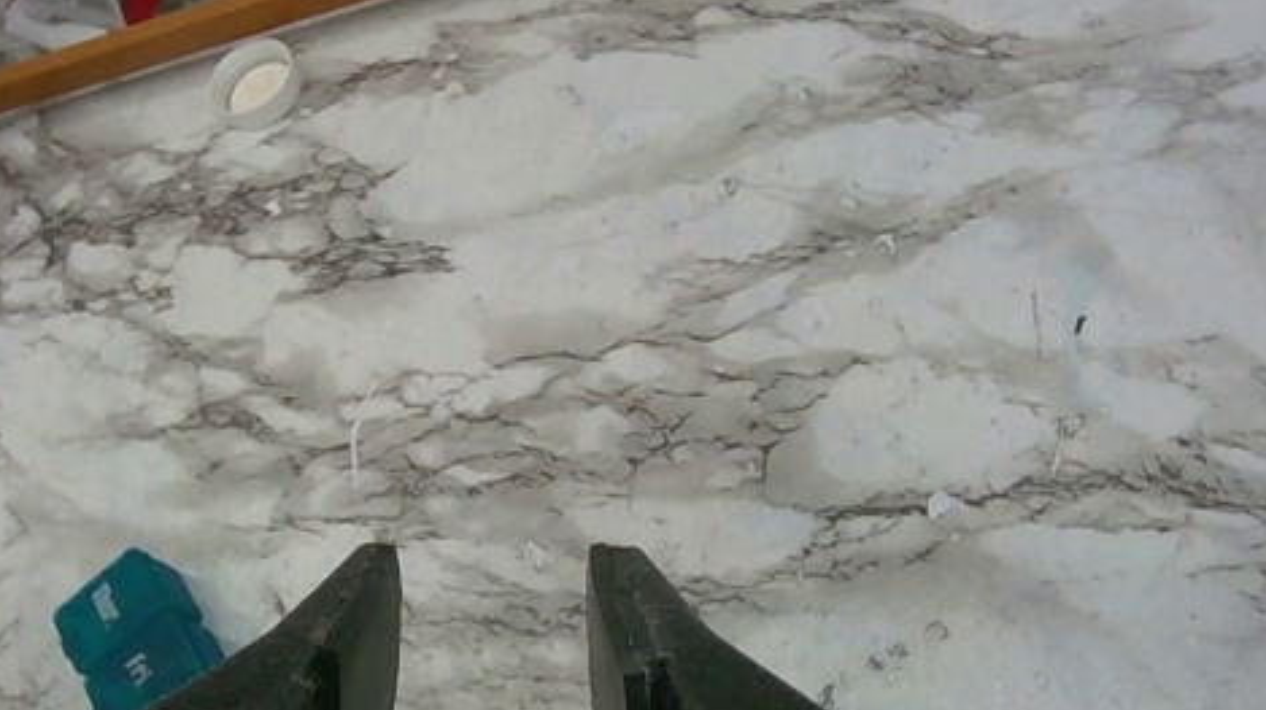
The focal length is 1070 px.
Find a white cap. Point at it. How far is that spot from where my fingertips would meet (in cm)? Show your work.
Where the fingertips would meet: pixel (493, 564), depth ≈ 14.9 cm
White cap: pixel (257, 79), depth ≈ 46.0 cm
Ahead = object depth − fingertip depth = 46.0 − 14.9 = 31.1 cm
Right of the fingertips ≈ -11.7 cm
Down from the fingertips ≈ -17.2 cm
Distance = √(ahead² + right² + down²) = √(31.1² + (-11.7)² + (-17.2)²) = 37.4 cm
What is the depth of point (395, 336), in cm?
38.7
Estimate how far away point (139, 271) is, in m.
0.44
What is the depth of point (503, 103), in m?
0.42
